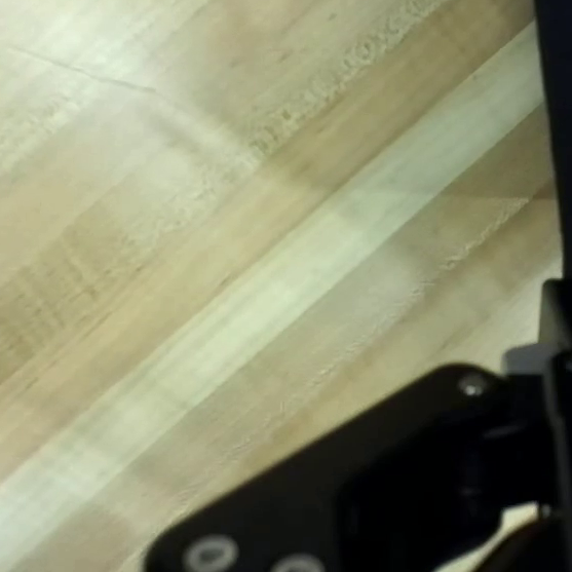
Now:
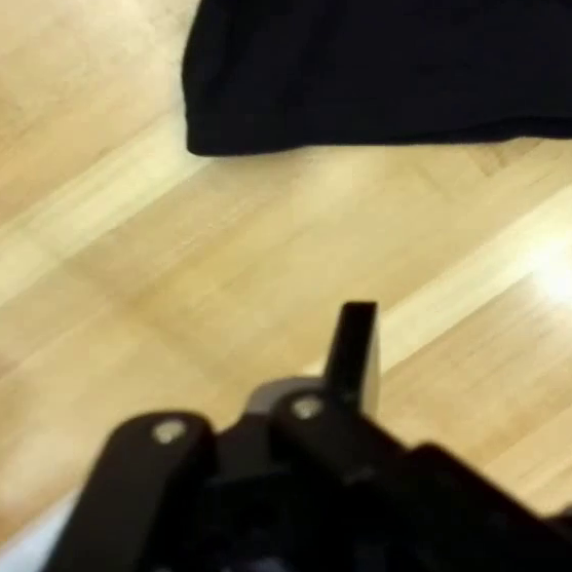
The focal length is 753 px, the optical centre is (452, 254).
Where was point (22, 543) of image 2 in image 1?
out of view
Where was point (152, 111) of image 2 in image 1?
[275, 230]
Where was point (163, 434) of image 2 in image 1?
on the gripper
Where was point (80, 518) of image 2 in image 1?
on the gripper
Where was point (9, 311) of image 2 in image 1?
[132, 475]
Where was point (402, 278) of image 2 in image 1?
hidden
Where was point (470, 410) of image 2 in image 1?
out of view
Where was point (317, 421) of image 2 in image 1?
on the gripper
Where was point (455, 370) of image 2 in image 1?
out of view
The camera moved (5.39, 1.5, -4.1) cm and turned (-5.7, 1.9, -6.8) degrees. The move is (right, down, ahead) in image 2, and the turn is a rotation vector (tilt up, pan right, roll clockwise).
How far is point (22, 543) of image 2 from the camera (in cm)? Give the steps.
Same point in image 1: out of view, so can't triangulate
Estimated depth ≈ 35.4 cm
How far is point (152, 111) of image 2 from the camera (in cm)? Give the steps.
Same point in image 1: (275, 230)
Lens distortion: small
Without the rotation = (275, 230) rotated by (5.7, -1.9, 6.8) degrees = (255, 131)
Parallax in x = 255 − 152 = 103 px
Pixels from centre = 255 − 452 = -197 px
Depth = (focal length × move right − pixels from centre × move ahead) / parallax = (753 × 5.39 − (-197) × (-4.1)) / 103 = (4058.67 − 807.7) / 103 = 3250.97 / 103 = 31.6 cm
